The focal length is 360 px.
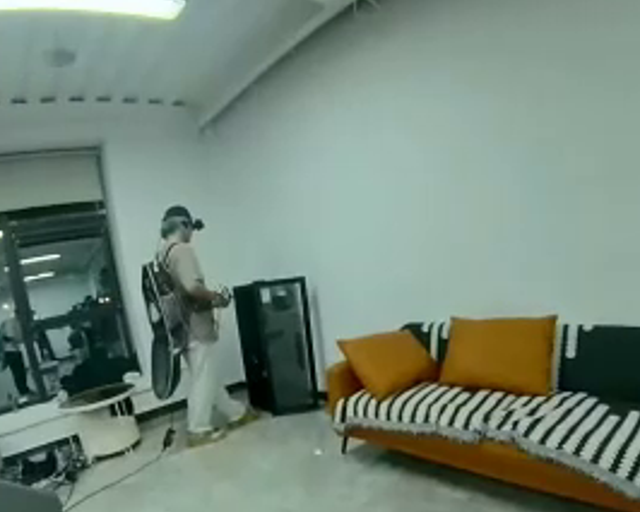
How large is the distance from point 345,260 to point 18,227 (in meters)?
2.685

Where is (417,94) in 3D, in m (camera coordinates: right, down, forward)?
(0.542, -0.908, 2.084)

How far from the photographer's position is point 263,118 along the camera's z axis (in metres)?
3.018

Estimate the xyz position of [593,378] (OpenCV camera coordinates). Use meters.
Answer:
(1.200, 0.440, 1.360)

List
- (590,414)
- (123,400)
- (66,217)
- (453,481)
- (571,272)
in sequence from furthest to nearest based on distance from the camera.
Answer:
1. (66,217)
2. (123,400)
3. (571,272)
4. (453,481)
5. (590,414)

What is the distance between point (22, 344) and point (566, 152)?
3.816 meters

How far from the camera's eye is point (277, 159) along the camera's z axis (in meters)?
2.923

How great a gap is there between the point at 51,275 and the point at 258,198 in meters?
1.911

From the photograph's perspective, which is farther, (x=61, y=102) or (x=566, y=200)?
(x=61, y=102)

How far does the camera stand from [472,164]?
1893mm

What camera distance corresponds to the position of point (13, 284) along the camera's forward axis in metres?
2.423

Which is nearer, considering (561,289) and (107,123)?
(561,289)

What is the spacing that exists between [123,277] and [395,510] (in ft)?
9.102

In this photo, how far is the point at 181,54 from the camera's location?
104.36 inches

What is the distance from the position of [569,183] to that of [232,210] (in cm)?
265.5

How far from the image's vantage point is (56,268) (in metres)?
2.720

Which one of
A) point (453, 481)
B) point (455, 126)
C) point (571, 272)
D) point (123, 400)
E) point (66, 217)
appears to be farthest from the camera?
point (66, 217)

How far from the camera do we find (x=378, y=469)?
1.574 metres

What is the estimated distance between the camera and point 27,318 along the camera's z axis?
2.456 m

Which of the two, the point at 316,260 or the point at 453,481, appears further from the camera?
the point at 316,260

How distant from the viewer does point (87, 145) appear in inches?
114.05

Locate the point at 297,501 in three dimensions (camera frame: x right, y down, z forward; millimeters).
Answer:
(-76, 1081, 1365)

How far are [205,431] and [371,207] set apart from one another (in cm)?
182.6
